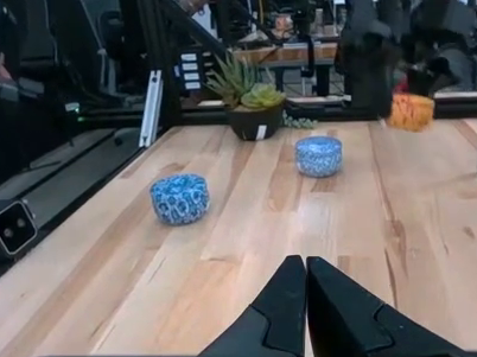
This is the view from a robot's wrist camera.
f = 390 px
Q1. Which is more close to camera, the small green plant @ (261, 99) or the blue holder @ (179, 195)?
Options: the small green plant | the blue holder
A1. the blue holder

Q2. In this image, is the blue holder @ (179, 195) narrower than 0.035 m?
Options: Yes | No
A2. No

